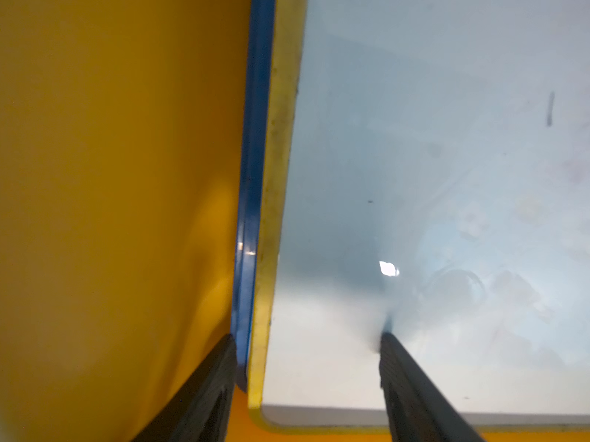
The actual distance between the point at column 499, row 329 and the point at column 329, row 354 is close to 6.9 centimetres.
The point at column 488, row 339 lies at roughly 10.3 centimetres from the camera.
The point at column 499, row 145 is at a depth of 6.7 centimetres.
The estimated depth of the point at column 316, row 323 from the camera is 9.7 centimetres.
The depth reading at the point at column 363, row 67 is 5.9 centimetres.
